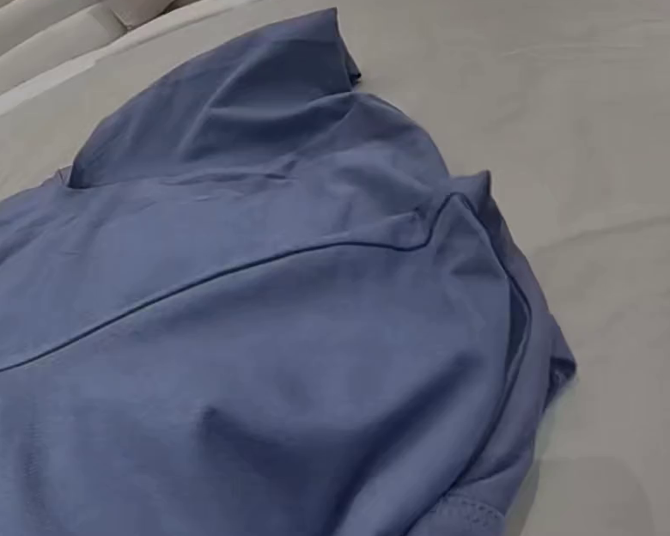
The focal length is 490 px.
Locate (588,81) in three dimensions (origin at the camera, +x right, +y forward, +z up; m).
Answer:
(0.154, 0.269, 0.123)

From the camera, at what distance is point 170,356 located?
0.670ft

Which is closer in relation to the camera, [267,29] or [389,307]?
[389,307]

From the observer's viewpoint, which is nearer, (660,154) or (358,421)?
(358,421)

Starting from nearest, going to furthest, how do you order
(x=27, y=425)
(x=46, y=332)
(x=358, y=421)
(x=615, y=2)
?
(x=358, y=421) < (x=27, y=425) < (x=46, y=332) < (x=615, y=2)

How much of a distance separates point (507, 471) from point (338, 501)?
0.188 feet

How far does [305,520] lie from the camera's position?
0.485 feet

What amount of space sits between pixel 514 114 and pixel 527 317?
0.122m

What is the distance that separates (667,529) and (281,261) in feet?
0.595

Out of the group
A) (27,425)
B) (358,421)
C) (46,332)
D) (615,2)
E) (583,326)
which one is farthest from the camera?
(615,2)

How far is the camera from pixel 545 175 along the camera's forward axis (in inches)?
7.88

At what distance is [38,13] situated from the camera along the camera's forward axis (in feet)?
6.205

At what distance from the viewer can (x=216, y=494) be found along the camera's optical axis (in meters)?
0.156

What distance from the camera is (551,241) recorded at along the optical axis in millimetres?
169

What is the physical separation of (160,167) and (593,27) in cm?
36.3

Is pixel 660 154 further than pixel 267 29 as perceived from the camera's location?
No

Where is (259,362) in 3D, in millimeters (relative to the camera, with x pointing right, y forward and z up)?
(-30, 192, -38)

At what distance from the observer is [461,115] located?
0.254 meters

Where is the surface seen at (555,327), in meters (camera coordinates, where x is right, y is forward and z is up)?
(0.076, 0.158, -0.019)

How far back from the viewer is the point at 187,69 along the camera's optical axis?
28.6 cm

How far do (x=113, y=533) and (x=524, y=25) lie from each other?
1.479ft

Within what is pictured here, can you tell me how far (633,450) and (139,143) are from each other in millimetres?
287

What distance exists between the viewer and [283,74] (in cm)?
27.3
